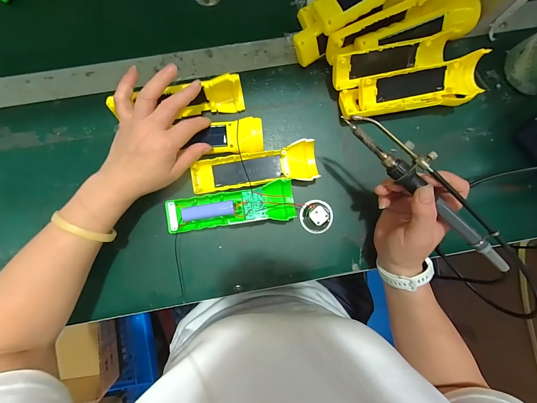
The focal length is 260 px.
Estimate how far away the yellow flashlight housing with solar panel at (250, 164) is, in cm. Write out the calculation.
Edge pixels: (191, 179), (315, 159)
Real size across the line of sight ≈ 16.6 cm
Size in pixels = √((315 − 191)² + (179 − 159)²) = 126 px
Distance = focal length × real size ÷ size in pixels = 260 × 16.6 ÷ 126 = 34.3 cm
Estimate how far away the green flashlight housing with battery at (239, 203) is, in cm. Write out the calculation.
Edge pixels: (166, 217), (293, 198)
Real size across the line of sight ≈ 16.7 cm
Size in pixels = √((293 − 166)² + (217 − 198)²) = 128 px
Distance = focal length × real size ÷ size in pixels = 260 × 16.7 ÷ 128 = 33.9 cm
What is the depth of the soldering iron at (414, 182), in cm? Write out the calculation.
Edge pixels: (350, 129), (506, 262)
Real size across the line of sight ≈ 20.2 cm
Size in pixels = √((506 − 350)² + (262 − 129)²) = 205 px
Distance = focal length × real size ÷ size in pixels = 260 × 20.2 ÷ 205 = 25.6 cm
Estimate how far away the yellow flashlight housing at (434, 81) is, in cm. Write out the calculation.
Edge pixels: (339, 108), (474, 76)
Real size across the line of sight ≈ 18.7 cm
Size in pixels = √((474 − 339)² + (108 − 76)²) = 139 px
Distance = focal length × real size ÷ size in pixels = 260 × 18.7 ÷ 139 = 35.0 cm
